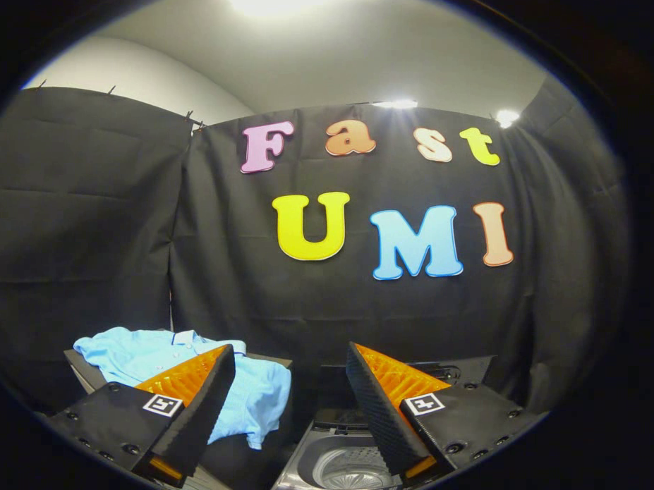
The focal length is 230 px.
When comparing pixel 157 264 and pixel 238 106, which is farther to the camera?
pixel 238 106

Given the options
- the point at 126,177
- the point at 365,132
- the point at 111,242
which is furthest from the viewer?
the point at 365,132

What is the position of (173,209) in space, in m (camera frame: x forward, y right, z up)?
(0.892, -0.704, 0.201)

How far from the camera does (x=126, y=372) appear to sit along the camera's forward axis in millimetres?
193

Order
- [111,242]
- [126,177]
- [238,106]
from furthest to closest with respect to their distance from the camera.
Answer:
[238,106] → [126,177] → [111,242]

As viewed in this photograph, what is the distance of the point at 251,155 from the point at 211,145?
0.861 ft

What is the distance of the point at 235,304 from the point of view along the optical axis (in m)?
0.87

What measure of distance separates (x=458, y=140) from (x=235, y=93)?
267.5cm

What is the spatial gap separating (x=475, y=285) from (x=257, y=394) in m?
0.87

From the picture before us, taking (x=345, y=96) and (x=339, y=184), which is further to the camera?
(x=345, y=96)

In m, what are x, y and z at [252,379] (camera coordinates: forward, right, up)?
(0.262, -0.099, -0.219)

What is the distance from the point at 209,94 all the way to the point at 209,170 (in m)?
1.75

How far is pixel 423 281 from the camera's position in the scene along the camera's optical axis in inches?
32.11

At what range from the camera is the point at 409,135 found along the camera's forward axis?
0.94 m

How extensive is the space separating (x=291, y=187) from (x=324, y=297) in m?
0.55

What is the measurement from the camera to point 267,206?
3.157 ft

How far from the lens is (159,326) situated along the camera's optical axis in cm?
70.9

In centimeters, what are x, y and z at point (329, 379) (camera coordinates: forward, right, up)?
(35.3, 1.3, -27.8)

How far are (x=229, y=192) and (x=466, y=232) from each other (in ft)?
3.37

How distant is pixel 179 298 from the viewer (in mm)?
809

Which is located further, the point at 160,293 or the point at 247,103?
the point at 247,103

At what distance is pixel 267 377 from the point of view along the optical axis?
27.5 cm

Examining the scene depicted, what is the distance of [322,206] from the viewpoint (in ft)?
3.10
